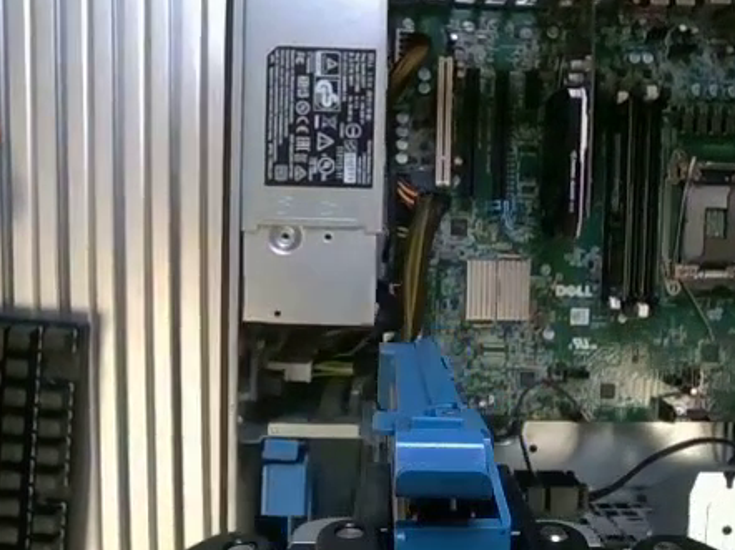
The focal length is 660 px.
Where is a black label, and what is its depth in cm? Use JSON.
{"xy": [318, 88], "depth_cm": 30.3}
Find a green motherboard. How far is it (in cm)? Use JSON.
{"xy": [710, 108], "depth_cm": 45.8}
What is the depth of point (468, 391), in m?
0.464
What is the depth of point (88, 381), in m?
0.475
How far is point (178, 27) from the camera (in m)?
0.468
